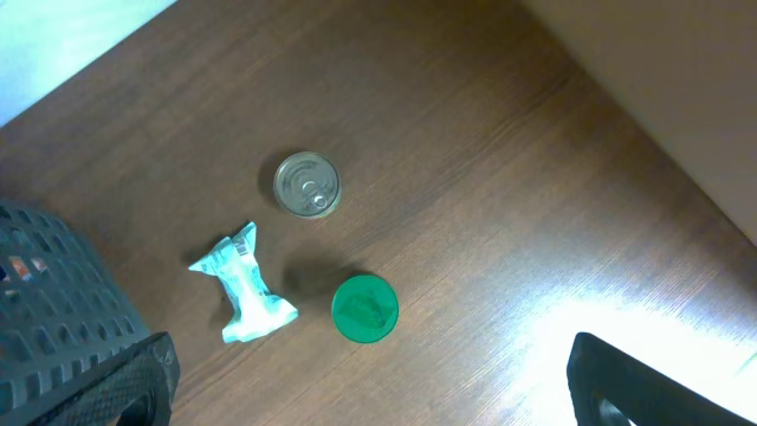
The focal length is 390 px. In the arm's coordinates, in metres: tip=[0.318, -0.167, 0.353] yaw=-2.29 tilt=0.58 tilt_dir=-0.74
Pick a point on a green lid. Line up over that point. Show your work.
Green lid: pixel (367, 305)
Where the gripper would land: (371, 293)
Error right in the picture ≈ -0.005 m
Error up in the picture ≈ -0.012 m
Picture right, in the arm's axes = (cos(yaw), sin(yaw)) = (cos(-2.29), sin(-2.29)) = (-0.659, -0.752)
Picture up, in the arm's axes = (-sin(yaw), cos(yaw)) = (0.752, -0.659)
Move = error right × picture right + error up × picture up = -0.005 × (-0.659, -0.752) + (-0.012) × (0.752, -0.659) = (-0.006, 0.012) m
Goal = tip + move = (0.318, -0.167) + (-0.006, 0.012) = (0.312, -0.155) m
Length of the move = √((-0.006)² + 0.012²) = 0.013 m
Already lined up (within 0.02 m)? 0.013 < 0.02, so yes
